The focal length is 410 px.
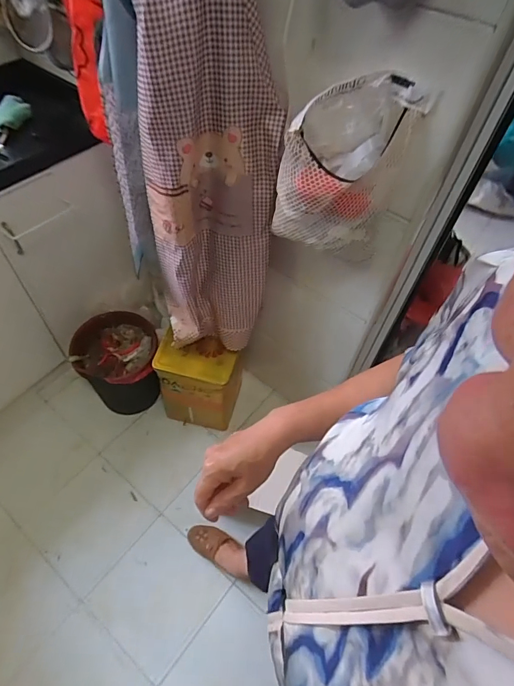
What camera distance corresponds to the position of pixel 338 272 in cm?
86.5

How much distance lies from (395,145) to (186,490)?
1.092m

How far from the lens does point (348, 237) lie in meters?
0.761

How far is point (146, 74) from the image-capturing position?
67.5 centimetres

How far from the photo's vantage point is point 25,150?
0.994m

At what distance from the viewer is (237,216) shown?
87.9cm

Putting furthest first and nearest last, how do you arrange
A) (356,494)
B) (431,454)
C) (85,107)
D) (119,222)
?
(119,222) → (85,107) → (356,494) → (431,454)

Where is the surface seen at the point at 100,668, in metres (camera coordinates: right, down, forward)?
(-0.398, 0.826, 1.030)

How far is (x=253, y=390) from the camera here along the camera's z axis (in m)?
1.452

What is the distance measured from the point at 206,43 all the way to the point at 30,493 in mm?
1293

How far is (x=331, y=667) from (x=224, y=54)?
33.01 inches

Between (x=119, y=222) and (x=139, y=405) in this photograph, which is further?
(x=139, y=405)

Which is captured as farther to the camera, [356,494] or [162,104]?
[162,104]

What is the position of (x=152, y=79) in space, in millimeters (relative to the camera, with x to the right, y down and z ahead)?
(-175, -440, 677)

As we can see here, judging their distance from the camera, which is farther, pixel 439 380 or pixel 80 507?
pixel 80 507

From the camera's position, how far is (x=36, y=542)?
1198mm

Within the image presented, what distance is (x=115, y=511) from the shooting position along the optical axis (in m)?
1.252

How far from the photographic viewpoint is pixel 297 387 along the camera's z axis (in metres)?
1.334

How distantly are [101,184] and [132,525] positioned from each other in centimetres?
100.7

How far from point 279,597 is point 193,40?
2.620 feet

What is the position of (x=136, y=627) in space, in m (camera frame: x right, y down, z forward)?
(-0.324, 0.762, 1.088)

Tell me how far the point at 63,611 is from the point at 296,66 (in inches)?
55.36

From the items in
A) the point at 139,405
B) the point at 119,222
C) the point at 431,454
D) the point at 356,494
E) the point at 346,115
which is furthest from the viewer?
the point at 139,405
